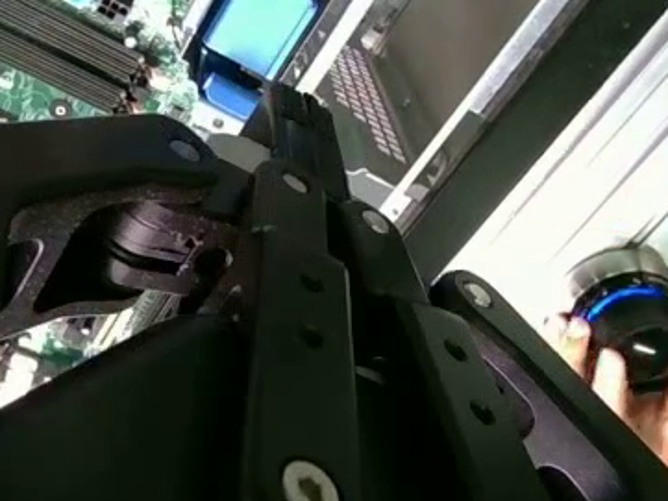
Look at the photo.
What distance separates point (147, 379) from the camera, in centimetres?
7.7 cm.

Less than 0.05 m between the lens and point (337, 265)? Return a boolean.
False

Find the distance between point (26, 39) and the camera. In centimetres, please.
32.1 cm.

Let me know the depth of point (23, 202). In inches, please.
3.3 in.

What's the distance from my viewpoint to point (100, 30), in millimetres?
324 mm.

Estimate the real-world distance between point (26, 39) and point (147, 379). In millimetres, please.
295 mm.

